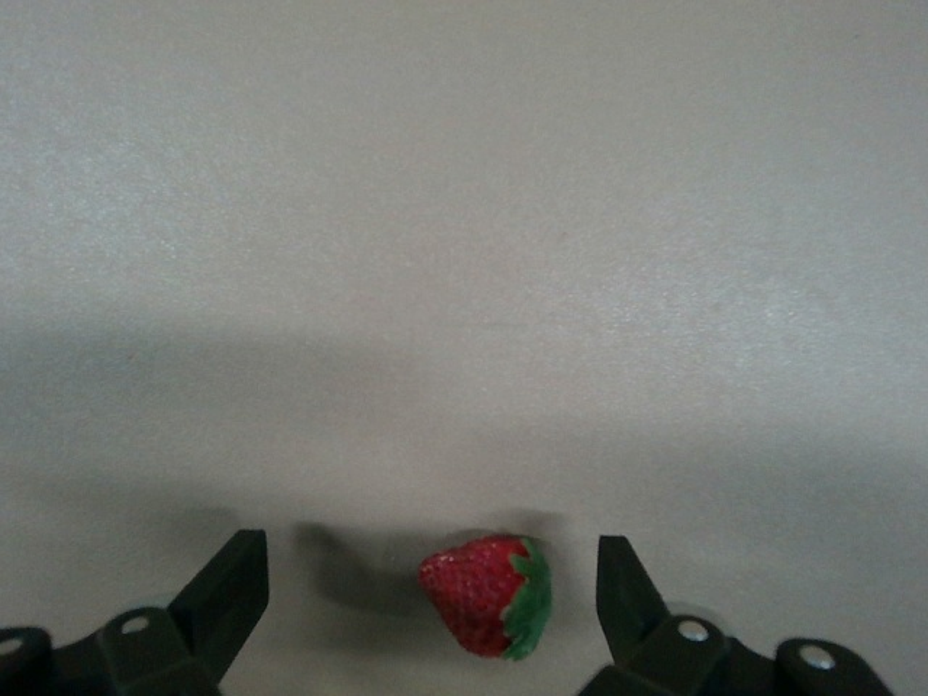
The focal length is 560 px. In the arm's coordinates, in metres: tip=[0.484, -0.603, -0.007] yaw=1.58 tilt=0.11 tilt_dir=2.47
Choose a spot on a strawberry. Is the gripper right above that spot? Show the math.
Strawberry: at (487, 586)
Spot straight below the gripper: (433, 566)
Error right in the picture ≈ 0.015 m
Error up in the picture ≈ 0.001 m
Picture right, in the arm's axes = (cos(yaw), sin(yaw)) = (cos(1.58), sin(1.58)) = (-0.009, 1.000)
Picture up, in the arm's axes = (-sin(yaw), cos(yaw)) = (-1.000, -0.009)
Move = error right × picture right + error up × picture up = 0.015 × (-0.009, 1.000) + 0.001 × (-1.000, -0.009) = (-0.001, 0.015) m
Target = tip + move = (0.484, -0.603) + (-0.001, 0.015) = (0.483, -0.588) m
Length of the move = √((-0.001)² + 0.015²) = 0.015 m
Lined up (within 0.02 m)? 0.015 < 0.02, so yes
